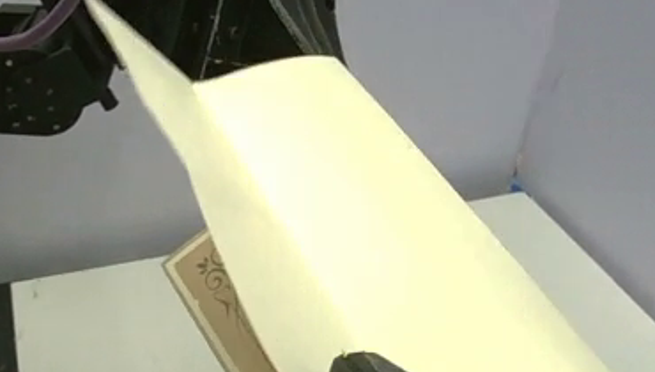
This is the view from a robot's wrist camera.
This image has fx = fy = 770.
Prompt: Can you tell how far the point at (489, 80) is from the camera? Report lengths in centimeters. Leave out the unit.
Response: 105.0

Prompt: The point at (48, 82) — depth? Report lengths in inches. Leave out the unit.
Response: 16.7

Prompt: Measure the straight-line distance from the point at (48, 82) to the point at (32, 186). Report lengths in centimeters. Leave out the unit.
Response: 49.6

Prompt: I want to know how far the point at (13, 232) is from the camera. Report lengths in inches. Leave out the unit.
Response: 35.5

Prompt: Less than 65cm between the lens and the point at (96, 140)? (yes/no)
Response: No

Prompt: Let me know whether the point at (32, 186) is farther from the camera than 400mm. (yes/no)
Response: Yes

